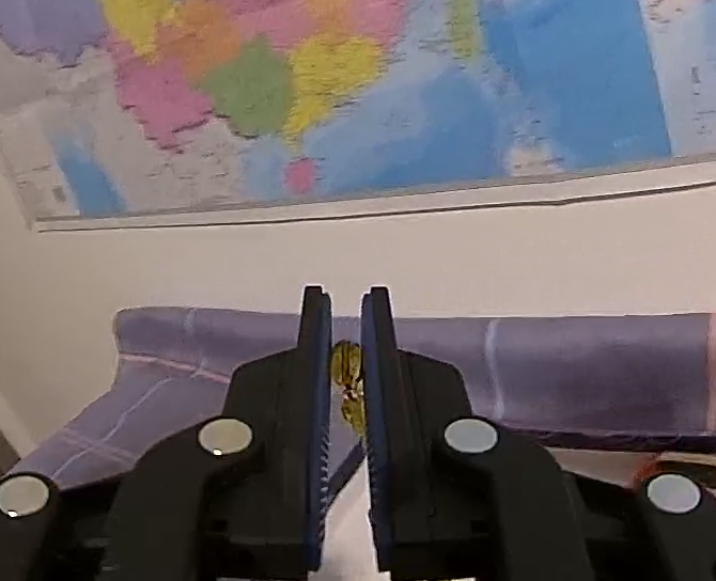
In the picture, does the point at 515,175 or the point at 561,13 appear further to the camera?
the point at 515,175

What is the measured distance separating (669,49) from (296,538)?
0.33 m

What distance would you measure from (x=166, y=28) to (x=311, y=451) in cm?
48.6

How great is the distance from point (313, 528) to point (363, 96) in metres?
0.39

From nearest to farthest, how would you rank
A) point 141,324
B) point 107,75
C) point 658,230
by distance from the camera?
1. point 658,230
2. point 107,75
3. point 141,324

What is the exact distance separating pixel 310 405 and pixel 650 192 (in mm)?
340

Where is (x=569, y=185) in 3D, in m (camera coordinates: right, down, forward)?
(0.133, -0.062, 0.393)

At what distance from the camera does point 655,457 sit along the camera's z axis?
34.4 centimetres

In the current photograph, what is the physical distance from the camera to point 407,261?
503 mm

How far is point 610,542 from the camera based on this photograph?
0.238ft

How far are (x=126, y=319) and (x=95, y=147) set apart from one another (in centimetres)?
21.6

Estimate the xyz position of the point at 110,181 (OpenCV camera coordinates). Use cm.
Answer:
(-26.3, -10.9, 65.7)

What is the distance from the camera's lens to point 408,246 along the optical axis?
49.5cm

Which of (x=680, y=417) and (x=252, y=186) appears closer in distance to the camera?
(x=680, y=417)

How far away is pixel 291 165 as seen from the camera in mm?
504

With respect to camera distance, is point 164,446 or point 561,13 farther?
point 561,13

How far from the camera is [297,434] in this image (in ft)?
0.29

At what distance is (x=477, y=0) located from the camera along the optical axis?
0.35m

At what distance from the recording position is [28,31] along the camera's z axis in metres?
0.59

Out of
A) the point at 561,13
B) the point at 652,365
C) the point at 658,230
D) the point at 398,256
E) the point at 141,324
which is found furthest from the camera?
the point at 141,324

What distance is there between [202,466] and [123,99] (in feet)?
1.85

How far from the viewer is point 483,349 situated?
0.48 meters

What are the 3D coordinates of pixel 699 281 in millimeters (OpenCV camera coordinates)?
(220, 4, 387)
